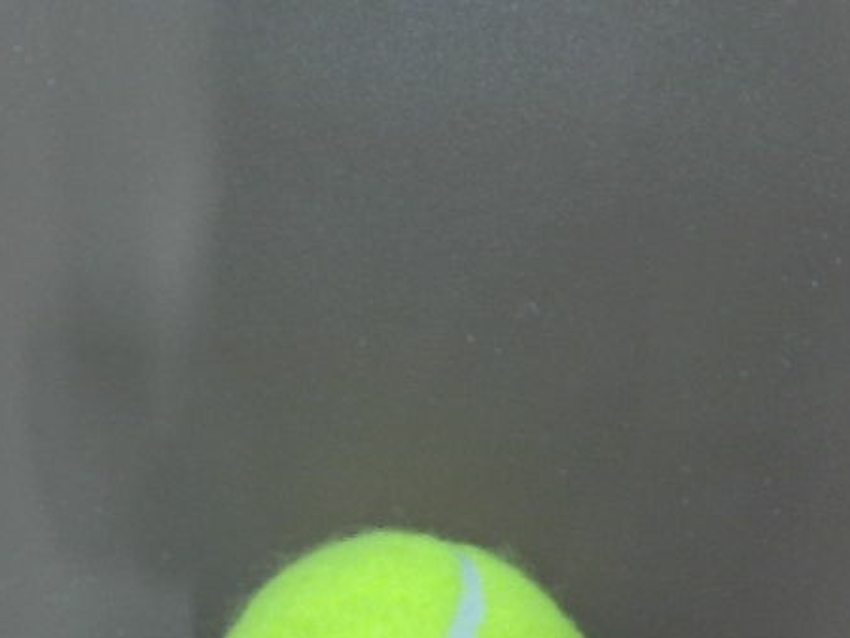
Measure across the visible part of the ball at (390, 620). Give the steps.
True size ≈ 5.2 cm
Edges: (235, 620), (572, 620)
Size in pixels = 572 − 235 = 337 px
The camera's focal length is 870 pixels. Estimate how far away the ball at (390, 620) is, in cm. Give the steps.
Depth = focal length × true size / size in pixels = 870 × 5.2 / 337 = 13.4 cm
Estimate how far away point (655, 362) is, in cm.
17.1
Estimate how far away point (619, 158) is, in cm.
17.0
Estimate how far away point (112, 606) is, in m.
0.182
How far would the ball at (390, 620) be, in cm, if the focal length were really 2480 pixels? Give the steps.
Depth = focal length × true size / size in pixels = 2480 × 5.2 / 337 = 38.3 cm
